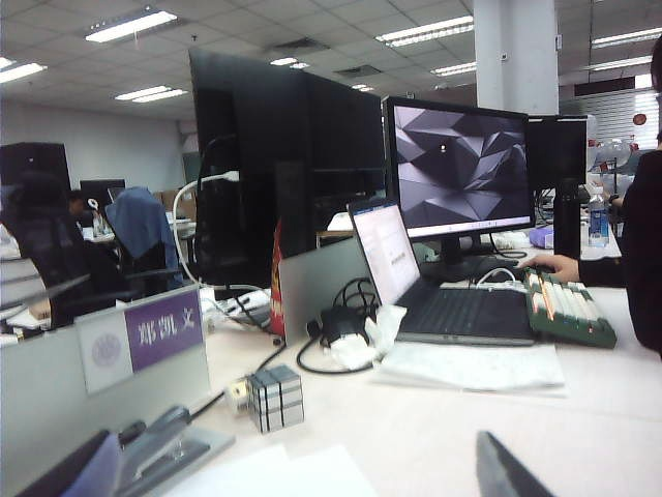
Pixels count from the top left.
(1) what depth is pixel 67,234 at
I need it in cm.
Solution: 210 cm
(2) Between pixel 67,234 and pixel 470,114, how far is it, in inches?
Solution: 70 in
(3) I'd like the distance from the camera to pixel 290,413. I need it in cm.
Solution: 59 cm
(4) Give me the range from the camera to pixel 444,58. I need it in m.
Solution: 5.73 m
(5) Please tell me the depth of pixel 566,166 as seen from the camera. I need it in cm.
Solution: 261 cm
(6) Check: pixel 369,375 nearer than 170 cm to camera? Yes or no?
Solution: yes
